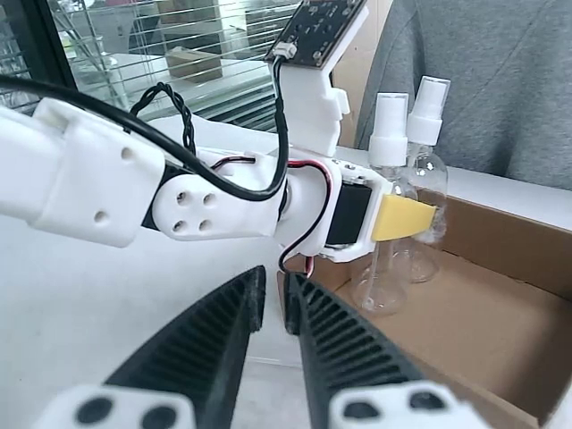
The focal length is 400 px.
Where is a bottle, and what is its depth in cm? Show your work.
Location: (425, 167)
Edge pixels: (423, 281), (429, 77)
Size in pixels = √((429 - 423)² + (281 - 77)²) = 204 px
True size ≈ 16.2 cm
Depth = focal length · true size / size in pixels = 400 · 16.2 / 204 = 31.8 cm
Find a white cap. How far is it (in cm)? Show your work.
Location: (424, 122)
Edge pixels: (420, 143), (433, 78)
Size in pixels = √((433 - 420)² + (143 - 78)²) = 66 px
True size ≈ 4.2 cm
Depth = focal length · true size / size in pixels = 400 · 4.2 / 66 = 25.5 cm
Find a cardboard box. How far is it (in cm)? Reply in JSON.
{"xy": [485, 328], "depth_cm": 29.1}
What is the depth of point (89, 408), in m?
0.070
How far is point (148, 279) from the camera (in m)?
0.363
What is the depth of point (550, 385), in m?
0.248
